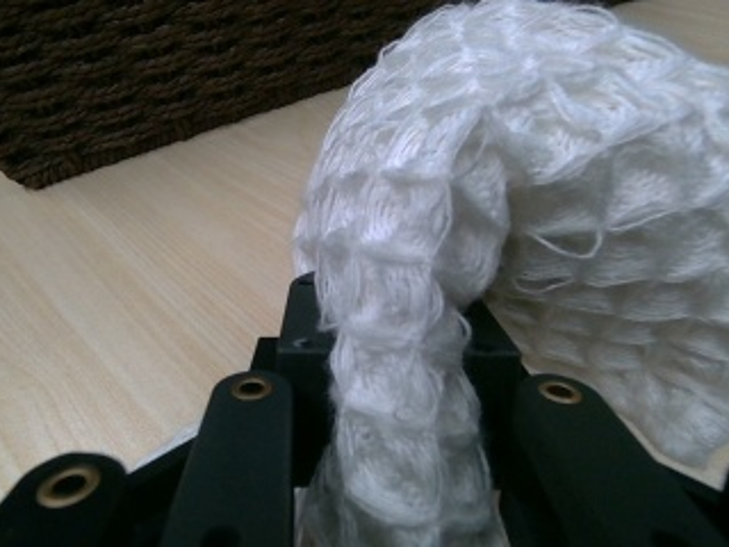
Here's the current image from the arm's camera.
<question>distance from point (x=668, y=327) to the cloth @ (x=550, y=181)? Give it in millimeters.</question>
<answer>40 mm</answer>
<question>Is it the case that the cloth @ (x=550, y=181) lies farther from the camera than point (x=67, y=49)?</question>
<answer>nope</answer>
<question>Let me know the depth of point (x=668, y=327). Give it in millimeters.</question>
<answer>94 mm</answer>
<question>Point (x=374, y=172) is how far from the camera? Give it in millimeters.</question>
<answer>76 mm</answer>
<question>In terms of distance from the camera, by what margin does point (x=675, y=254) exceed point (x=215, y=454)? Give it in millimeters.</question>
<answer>25 mm</answer>
